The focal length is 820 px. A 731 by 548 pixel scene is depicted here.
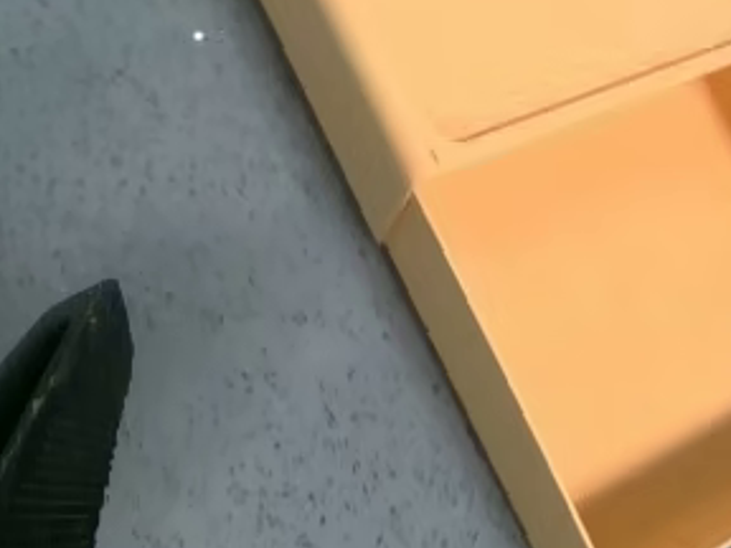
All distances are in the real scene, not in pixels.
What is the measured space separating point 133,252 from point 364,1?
0.453ft

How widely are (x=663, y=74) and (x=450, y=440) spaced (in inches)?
6.72

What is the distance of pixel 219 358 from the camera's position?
339mm

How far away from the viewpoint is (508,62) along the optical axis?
1.049ft

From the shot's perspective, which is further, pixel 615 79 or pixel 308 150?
pixel 308 150

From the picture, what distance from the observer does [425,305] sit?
340 millimetres

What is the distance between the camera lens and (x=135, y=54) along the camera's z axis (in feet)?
1.229

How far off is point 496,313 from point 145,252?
154 mm

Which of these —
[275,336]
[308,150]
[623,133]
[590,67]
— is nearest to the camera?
[590,67]

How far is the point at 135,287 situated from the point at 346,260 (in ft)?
0.297

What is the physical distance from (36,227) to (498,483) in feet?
0.727

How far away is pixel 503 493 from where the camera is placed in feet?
1.127

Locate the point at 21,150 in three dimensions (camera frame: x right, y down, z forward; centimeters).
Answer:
(-14.5, -5.1, 35.1)

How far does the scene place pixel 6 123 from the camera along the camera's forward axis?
13.93 inches

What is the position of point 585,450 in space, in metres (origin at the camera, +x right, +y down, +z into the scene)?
(0.097, 0.078, 0.356)

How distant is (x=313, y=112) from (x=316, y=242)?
6.3cm

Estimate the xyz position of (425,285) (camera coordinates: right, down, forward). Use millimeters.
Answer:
(24, 5, 332)

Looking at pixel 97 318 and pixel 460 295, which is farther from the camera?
pixel 460 295

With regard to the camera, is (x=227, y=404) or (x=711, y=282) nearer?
(x=227, y=404)

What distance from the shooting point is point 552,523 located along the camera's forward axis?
30.4 centimetres

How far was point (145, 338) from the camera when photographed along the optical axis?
1.104 ft

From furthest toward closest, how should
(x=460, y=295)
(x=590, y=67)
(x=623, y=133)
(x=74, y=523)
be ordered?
(x=623, y=133), (x=590, y=67), (x=460, y=295), (x=74, y=523)

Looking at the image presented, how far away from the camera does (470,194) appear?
0.382 m
